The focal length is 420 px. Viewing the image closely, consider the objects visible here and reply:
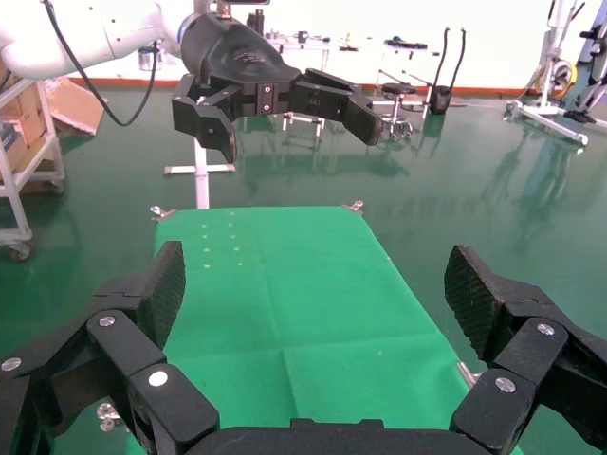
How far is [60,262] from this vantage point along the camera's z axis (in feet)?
5.089

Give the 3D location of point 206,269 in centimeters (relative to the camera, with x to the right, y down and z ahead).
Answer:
(-22.3, 9.7, 94.1)

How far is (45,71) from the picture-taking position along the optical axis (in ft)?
1.609

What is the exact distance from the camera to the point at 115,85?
326.7 cm

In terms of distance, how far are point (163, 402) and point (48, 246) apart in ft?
6.037

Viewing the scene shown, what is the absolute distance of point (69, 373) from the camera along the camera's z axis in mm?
90

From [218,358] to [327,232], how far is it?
18.17 inches

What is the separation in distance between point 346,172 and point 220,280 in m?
1.825

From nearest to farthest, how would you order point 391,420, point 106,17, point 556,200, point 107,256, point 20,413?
1. point 20,413
2. point 106,17
3. point 391,420
4. point 107,256
5. point 556,200

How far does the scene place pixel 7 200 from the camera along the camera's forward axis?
175.1 centimetres

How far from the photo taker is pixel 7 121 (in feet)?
5.083

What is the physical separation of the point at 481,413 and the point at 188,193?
2050 mm

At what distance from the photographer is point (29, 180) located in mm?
1945

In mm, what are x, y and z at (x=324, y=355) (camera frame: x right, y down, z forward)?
(38, 231, 743)

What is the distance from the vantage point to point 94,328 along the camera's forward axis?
9.6cm

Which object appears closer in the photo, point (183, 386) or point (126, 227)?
point (183, 386)

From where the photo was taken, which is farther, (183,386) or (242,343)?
(242,343)

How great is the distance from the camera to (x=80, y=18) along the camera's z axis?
461 mm

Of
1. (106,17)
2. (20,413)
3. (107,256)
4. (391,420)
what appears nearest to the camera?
(20,413)

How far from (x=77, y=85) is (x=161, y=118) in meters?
0.557

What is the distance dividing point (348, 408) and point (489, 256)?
1.510 metres

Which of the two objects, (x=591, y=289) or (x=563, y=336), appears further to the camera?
(x=591, y=289)

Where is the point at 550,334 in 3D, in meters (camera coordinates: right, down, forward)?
(0.060, 0.026, 0.101)
